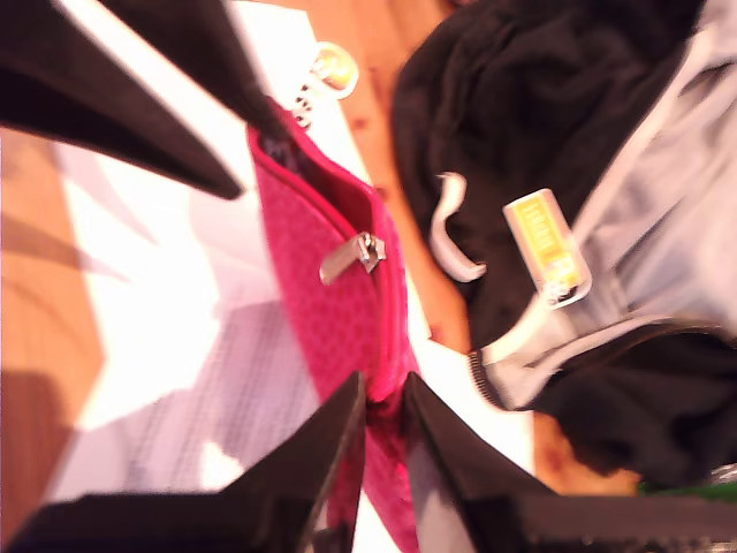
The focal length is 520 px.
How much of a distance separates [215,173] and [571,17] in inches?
16.90

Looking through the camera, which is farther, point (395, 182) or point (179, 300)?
point (395, 182)

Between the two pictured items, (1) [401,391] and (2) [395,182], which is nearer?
(1) [401,391]

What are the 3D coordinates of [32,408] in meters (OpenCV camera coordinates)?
(-0.166, 0.062, 0.252)

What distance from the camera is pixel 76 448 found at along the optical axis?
256 millimetres

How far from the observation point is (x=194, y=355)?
0.984 feet

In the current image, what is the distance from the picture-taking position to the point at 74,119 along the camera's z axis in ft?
0.454

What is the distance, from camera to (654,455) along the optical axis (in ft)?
1.211

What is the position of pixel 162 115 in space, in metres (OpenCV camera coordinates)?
(-0.056, -0.043, 0.137)

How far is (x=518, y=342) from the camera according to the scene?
16.94 inches

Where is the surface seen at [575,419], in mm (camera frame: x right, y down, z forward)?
(155, 110, 408)

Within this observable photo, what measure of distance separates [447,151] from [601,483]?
30.7 cm

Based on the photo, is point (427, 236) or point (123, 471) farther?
point (427, 236)

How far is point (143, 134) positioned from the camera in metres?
0.136

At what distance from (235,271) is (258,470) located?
25.9cm

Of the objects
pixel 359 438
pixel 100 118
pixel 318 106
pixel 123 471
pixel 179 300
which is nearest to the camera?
pixel 359 438

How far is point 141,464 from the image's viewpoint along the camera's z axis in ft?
0.876

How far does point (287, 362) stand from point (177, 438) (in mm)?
76

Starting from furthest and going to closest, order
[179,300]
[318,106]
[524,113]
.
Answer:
[524,113] → [318,106] → [179,300]

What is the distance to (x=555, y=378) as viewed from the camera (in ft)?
1.350

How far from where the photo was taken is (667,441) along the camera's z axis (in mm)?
376

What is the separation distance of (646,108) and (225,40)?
1.320 ft

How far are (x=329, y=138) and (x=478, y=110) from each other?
148mm
